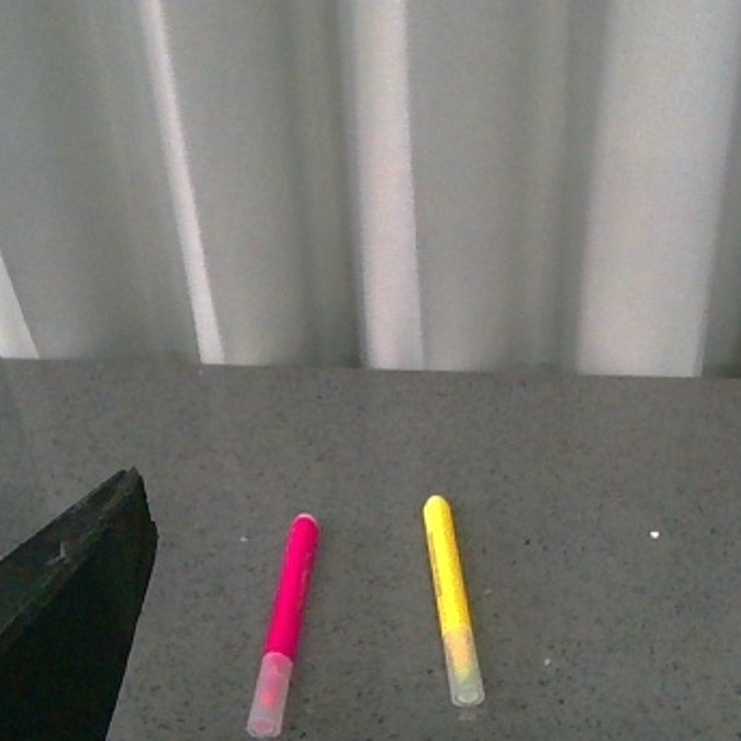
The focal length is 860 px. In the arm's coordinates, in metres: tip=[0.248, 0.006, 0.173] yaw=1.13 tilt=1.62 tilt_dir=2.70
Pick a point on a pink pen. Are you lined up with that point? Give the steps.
Pink pen: pixel (285, 625)
Spot straight below the gripper: below the image
Gap right in the image ≈ -0.082 m
Gap up in the image ≈ 0.231 m
Image right, in the arm's axes = (cos(yaw), sin(yaw)) = (cos(1.13), sin(1.13)) = (0.427, 0.904)
Image up, in the arm's axes = (-sin(yaw), cos(yaw)) = (-0.904, 0.427)
Move = gap right * image right + gap up * image up = -0.082 * (0.427, 0.904) + 0.231 * (-0.904, 0.427) = (-0.244, 0.025) m
Goal = tip + move = (0.248, 0.006) + (-0.244, 0.025) = (0.004, 0.031) m
Distance to move = sqrt((-0.244)^2 + 0.025^2) = 0.245 m
Lined up (within 0.02 m)? 0.245 >= 0.02, so no
